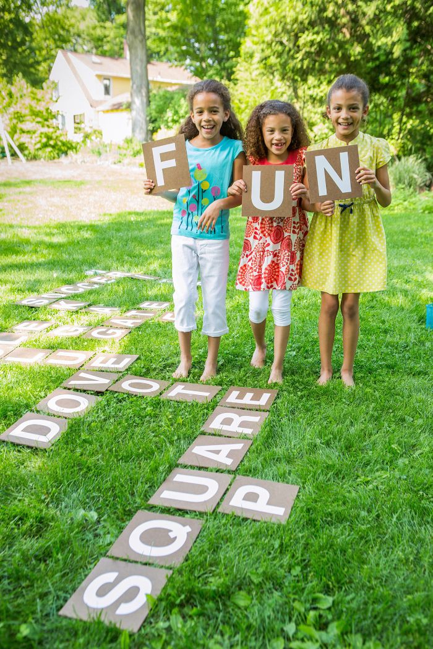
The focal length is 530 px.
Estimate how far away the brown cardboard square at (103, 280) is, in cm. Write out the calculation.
Edges: (90, 278), (113, 282)
Physical span ~ 25.5 cm
Span in pixels = sqrt((113 - 90)**2 + (282 - 278)**2) = 23 px
Distance from the camera = focal length * physical span / span in pixels = 530 * 25.5 / 23 = 587.6 cm
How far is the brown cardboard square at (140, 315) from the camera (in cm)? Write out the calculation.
Edges: (124, 313), (156, 315)
Physical span ~ 28.1 cm
Span in pixels = sqrt((156 - 124)**2 + (315 - 313)**2) = 32 px
Distance from the camera = focal length * physical span / span in pixels = 530 * 28.1 / 32 = 465.4 cm
